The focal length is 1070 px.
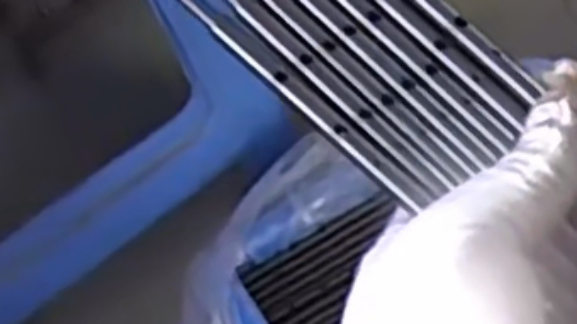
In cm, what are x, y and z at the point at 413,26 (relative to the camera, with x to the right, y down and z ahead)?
(3.7, -4.0, 31.4)

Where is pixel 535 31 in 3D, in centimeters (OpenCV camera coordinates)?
(22.5, -12.0, 96.6)

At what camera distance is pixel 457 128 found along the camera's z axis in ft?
0.997

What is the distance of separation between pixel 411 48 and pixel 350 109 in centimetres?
2.6

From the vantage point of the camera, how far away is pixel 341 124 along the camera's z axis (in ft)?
1.001

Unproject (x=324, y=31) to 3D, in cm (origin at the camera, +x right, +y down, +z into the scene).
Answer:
(1.1, -3.8, 31.5)

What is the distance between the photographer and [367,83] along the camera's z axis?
311 millimetres

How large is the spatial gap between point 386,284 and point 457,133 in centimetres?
6.2

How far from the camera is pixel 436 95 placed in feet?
1.010

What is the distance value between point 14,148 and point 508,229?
77.7cm

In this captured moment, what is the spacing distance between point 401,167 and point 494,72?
0.040 m

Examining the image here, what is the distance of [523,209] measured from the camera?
0.266 m

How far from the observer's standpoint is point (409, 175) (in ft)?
0.973

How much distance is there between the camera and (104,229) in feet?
2.490

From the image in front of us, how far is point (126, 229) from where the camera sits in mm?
771

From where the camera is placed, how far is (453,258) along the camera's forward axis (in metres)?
0.252

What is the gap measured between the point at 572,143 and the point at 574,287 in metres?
0.040
